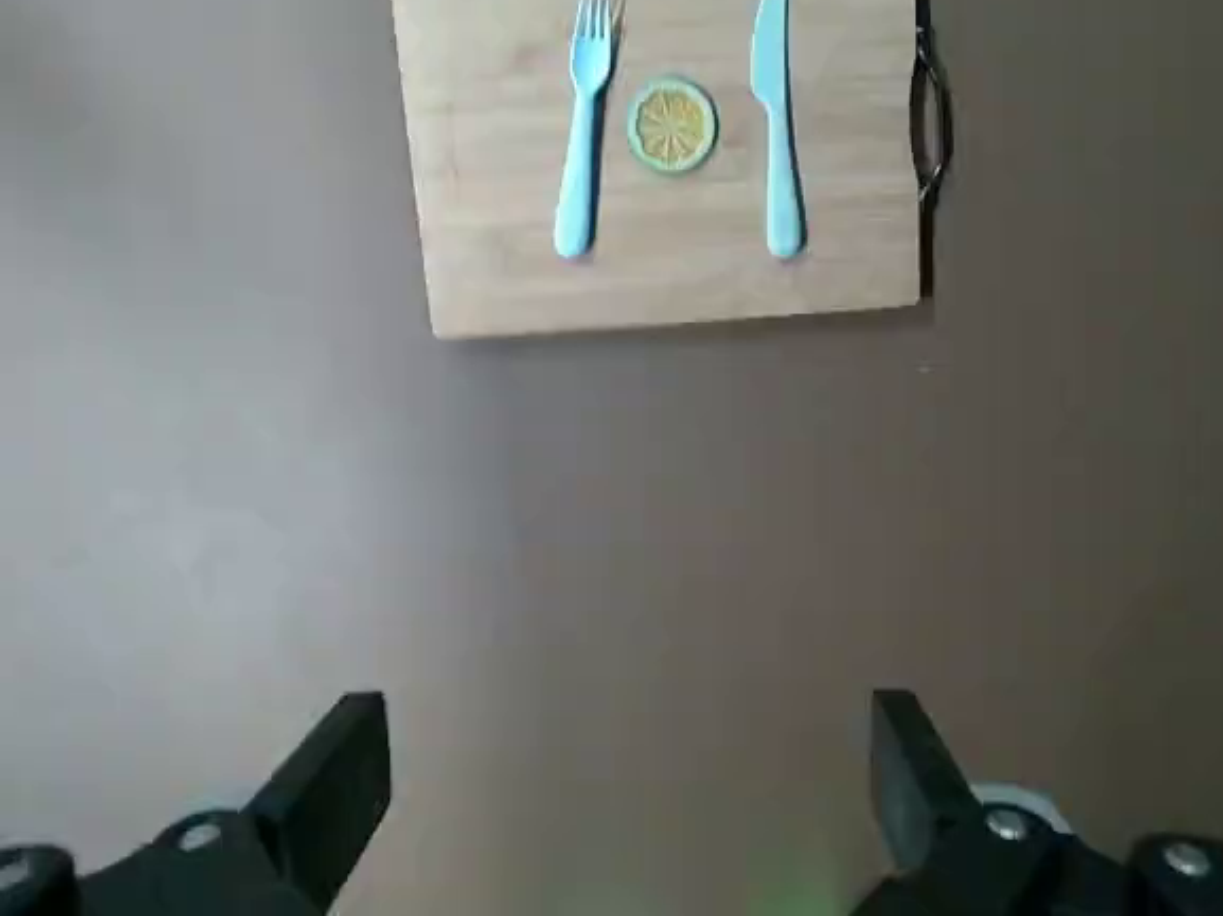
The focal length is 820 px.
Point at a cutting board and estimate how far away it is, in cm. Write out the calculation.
Location: (482, 20)
Edges: (411, 151), (907, 113)
Size in pixels = sqrt((907 - 411)^2 + (151 - 113)^2) = 497 px
Actual size ≈ 32.9 cm
Distance from the camera = focal length * actual size / size in pixels = 820 * 32.9 / 497 = 54.3 cm
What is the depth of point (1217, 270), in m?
0.55
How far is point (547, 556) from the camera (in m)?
0.61
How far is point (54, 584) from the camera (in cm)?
62.0
